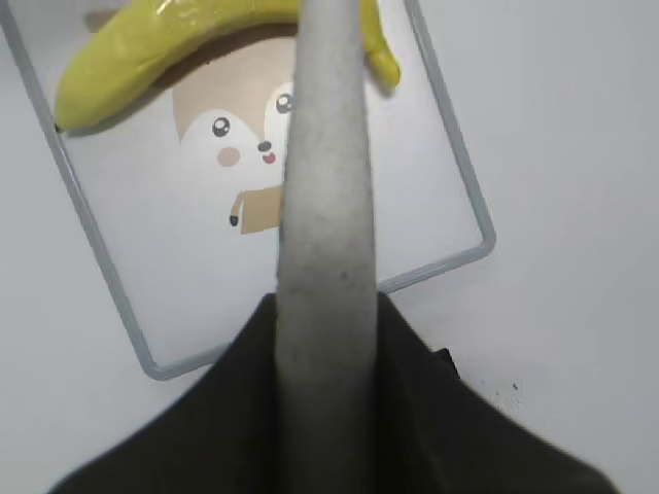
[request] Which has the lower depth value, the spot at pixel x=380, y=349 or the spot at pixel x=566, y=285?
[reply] The spot at pixel x=380, y=349
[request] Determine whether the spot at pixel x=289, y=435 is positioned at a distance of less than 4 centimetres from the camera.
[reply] No
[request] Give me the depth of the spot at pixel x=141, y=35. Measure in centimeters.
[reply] 25 centimetres
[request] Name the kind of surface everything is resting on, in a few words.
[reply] A plain, pale grey-white surface
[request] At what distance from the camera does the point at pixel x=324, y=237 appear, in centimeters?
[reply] 9 centimetres
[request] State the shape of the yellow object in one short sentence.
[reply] It is long and curved, like a banana.
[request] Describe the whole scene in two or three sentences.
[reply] A white board with a grey border and a cartoon animal face lies on a pale surface, with a yellow banana-like object near its top edge. A long, blurry grey object runs down the middle of the view, close to the camera. Dark, blurry shapes, likely part of the gripper, fill the bottom of the view.
